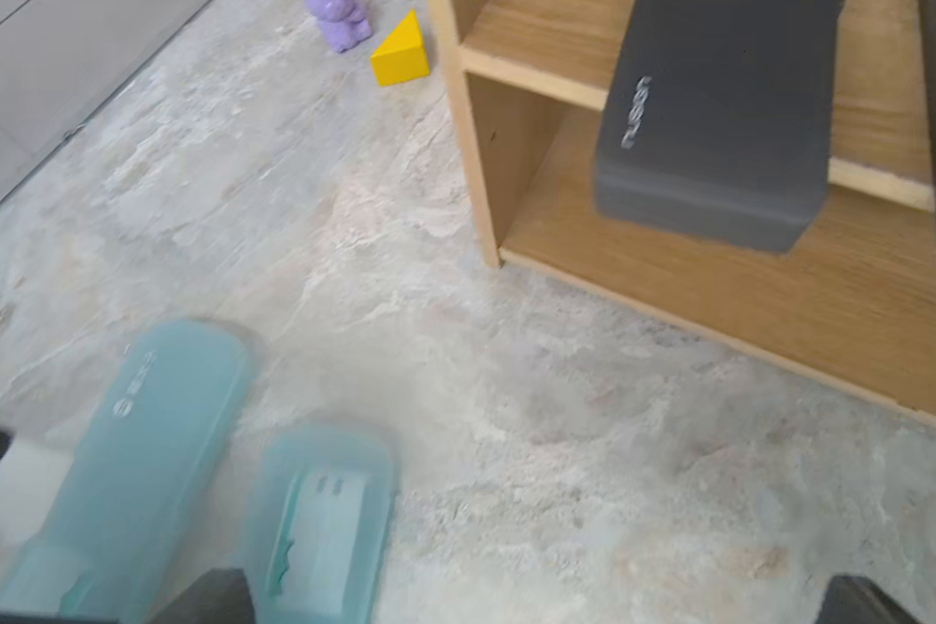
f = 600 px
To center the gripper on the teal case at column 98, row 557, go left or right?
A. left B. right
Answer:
A
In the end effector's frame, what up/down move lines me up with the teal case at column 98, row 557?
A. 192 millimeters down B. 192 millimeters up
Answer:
A
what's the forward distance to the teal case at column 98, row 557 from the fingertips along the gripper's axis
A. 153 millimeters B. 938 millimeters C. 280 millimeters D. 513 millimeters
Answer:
A
